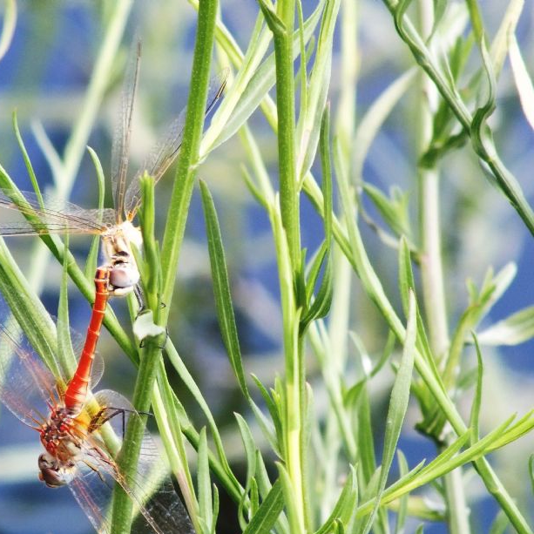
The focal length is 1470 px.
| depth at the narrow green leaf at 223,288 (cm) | 17.7 |
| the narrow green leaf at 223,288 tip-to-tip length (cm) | 2.7 |
